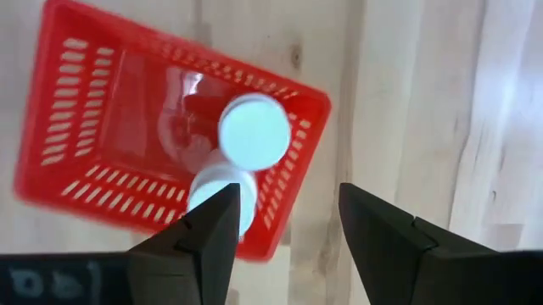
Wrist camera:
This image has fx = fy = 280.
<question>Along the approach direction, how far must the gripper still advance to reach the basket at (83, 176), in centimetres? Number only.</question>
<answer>7.1</answer>
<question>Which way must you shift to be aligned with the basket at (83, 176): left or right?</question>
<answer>left</answer>
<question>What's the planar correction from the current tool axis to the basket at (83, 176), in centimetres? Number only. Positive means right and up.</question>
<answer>[-13.7, -2.4]</answer>
